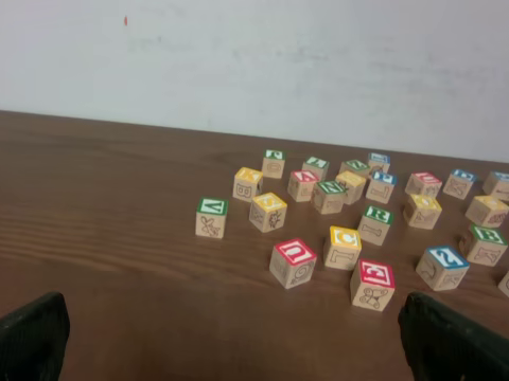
Operator: What about the yellow block at <346, 237>, within 0.36 meters of the jaw tips? Write 1 for yes and 0 for no.
Robot: 1
